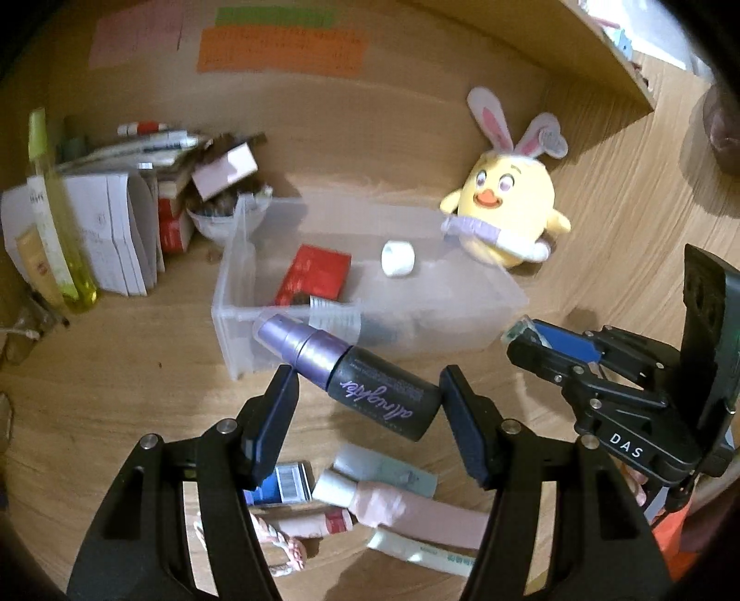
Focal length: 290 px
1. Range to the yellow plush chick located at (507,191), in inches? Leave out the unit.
13
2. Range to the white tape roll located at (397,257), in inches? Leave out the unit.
12
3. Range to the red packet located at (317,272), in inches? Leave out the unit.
11
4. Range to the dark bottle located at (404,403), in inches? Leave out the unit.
4
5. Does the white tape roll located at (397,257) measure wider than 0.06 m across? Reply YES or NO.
NO
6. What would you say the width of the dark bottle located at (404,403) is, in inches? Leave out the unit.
1
